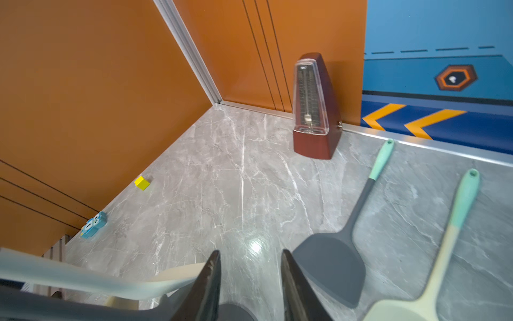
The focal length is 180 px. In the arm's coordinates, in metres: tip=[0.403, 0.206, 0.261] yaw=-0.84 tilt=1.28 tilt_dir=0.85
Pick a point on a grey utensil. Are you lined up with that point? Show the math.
Grey utensil: at (330, 266)
Spot straight below the gripper: (311, 320)
Gap right in the picture ~ 0.043 m
Gap up in the picture ~ 0.053 m
Picture right, in the arm's axes = (cos(yaw), sin(yaw)) = (cos(-0.84), sin(-0.84)) = (0.667, -0.745)
Picture up, in the arm's axes = (-sin(yaw), cos(yaw)) = (0.745, 0.667)
Move = gap right * picture right + gap up * picture up = 0.043 * (0.667, -0.745) + 0.053 * (0.745, 0.667) = (0.068, 0.003) m
New position = tip + move = (0.403, 0.206) + (0.068, 0.003) = (0.471, 0.209) m
Distance to move = sqrt(0.068**2 + 0.003**2) = 0.068 m
Lined up (within 0.02 m)? 0.068 >= 0.02, so no
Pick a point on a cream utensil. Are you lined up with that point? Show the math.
Cream utensil: at (416, 302)
Spot straight below the gripper: (311, 320)
Gap right in the picture ~ 0.133 m
Gap up in the picture ~ 0.012 m
Picture right, in the arm's axes = (cos(yaw), sin(yaw)) = (cos(-0.84), sin(-0.84)) = (0.667, -0.745)
Picture up, in the arm's axes = (-sin(yaw), cos(yaw)) = (0.745, 0.667)
Move = gap right * picture right + gap up * picture up = 0.133 * (0.667, -0.745) + 0.012 * (0.745, 0.667) = (0.098, -0.091) m
New position = tip + move = (0.403, 0.206) + (0.098, -0.091) = (0.501, 0.115) m
Distance to move = sqrt(0.098**2 + (-0.091)**2) = 0.134 m
Lined up (within 0.02 m)? 0.134 >= 0.02, so no
